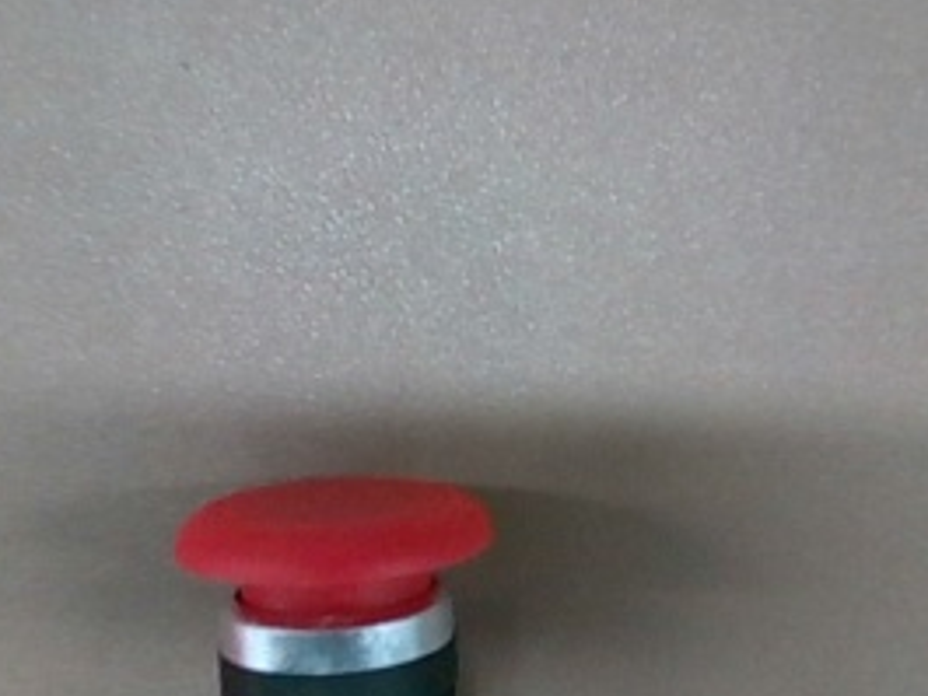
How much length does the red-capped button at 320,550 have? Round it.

4 centimeters.

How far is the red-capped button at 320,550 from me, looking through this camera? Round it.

Roughly 16 centimeters from the viewpoint.

